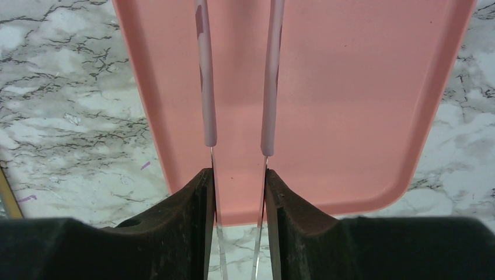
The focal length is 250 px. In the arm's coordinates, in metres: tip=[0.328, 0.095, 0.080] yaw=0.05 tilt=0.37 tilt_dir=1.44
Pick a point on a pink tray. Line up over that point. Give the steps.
Pink tray: pixel (370, 49)
Going straight down, the gripper lands at: (237, 126)
Error right in the picture ~ 0.097 m
Error up in the picture ~ 0.058 m
Picture right, in the arm's axes = (cos(yaw), sin(yaw)) = (cos(0.05), sin(0.05)) = (0.999, 0.050)
Picture up, in the arm's axes = (-sin(yaw), cos(yaw)) = (-0.050, 0.999)
Move = error right * picture right + error up * picture up = 0.097 * (0.999, 0.050) + 0.058 * (-0.050, 0.999) = (0.094, 0.063) m
Target = tip + move = (0.328, 0.095) + (0.094, 0.063) = (0.422, 0.158) m
Length of the move = sqrt(0.094**2 + 0.063**2) = 0.113 m
Lined up before the move (within 0.02 m)? 0.113 >= 0.02, so no
